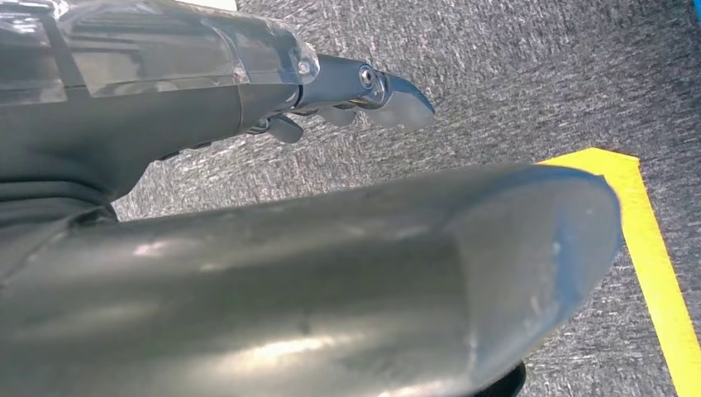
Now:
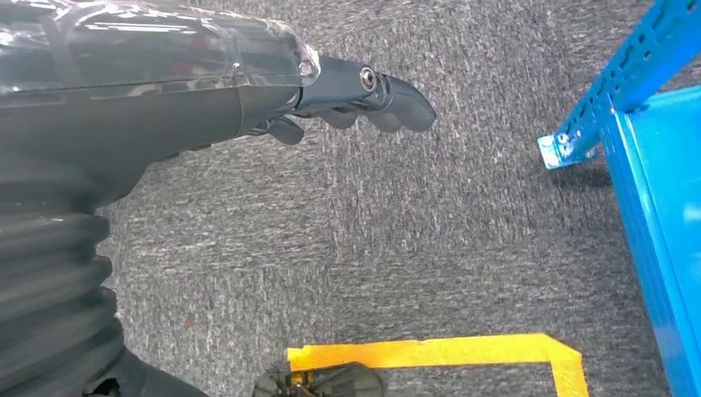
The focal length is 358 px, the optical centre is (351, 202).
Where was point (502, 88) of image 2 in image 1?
out of view
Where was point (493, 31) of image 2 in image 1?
out of view
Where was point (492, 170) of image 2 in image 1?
out of view
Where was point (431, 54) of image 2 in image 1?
out of view
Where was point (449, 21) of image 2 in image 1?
out of view
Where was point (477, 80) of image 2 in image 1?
out of view
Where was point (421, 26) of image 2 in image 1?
out of view
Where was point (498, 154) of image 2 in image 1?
out of view
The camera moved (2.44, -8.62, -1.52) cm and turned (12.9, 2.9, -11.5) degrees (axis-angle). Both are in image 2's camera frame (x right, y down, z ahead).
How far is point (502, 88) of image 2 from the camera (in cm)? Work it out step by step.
In image 1: out of view, so can't triangulate
Depth ≈ 58.8 cm
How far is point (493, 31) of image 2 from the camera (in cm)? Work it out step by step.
In image 1: out of view, so can't triangulate
Depth ≈ 61.4 cm
